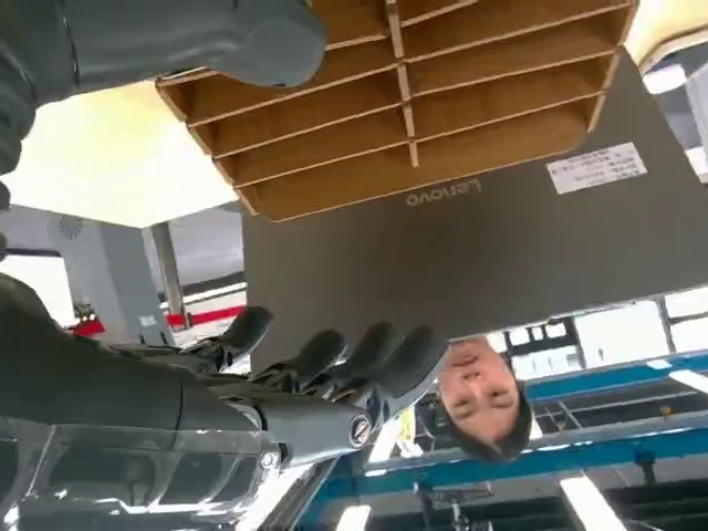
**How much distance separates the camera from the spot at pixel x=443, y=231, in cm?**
38.8 centimeters

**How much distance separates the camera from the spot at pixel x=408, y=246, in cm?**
38.9 centimeters

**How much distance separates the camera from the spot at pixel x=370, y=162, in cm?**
28.7 centimeters

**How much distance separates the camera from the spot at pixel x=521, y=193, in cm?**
38.5 centimeters

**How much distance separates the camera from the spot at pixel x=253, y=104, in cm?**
21.9 centimeters

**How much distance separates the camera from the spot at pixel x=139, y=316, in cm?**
144.1 centimeters

